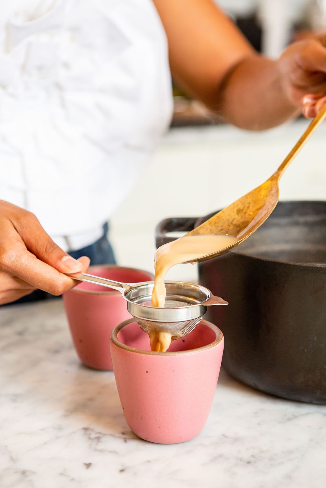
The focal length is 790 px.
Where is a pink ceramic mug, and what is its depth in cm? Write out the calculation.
Location: (166, 381)
Edge pixels: (166, 443), (173, 341)
Size in pixels = sqrt((173 - 166)**2 + (443 - 341)**2) = 102 px
Real size ~ 7.9 cm
Distance from the camera = focal length * real size / size in pixels = 790 * 7.9 / 102 = 61.2 cm
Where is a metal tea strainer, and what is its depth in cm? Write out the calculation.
Location: (173, 309)
Edge pixels: (71, 275), (226, 303)
Size in pixels = sqrt((226 - 71)**2 + (303 - 275)**2) = 158 px
Real size ~ 12.6 cm
Distance from the camera = focal length * real size / size in pixels = 790 * 12.6 / 158 = 63.0 cm
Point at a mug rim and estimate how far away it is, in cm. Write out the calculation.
Location: (164, 354)
Edge pixels: (110, 339), (220, 341)
Size in pixels = sqrt((220 - 110)**2 + (341 - 339)**2) = 110 px
Real size ~ 8.6 cm
Distance from the camera = focal length * real size / size in pixels = 790 * 8.6 / 110 = 61.8 cm
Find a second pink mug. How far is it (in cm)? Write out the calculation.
Location: (98, 313)
Edge pixels: (81, 361), (116, 266)
Size in pixels = sqrt((116 - 81)**2 + (361 - 266)**2) = 101 px
Real size ~ 9.3 cm
Distance from the camera = focal length * real size / size in pixels = 790 * 9.3 / 101 = 72.7 cm
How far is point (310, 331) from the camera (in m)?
0.617
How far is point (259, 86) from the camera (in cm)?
96.0
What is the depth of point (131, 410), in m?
0.611
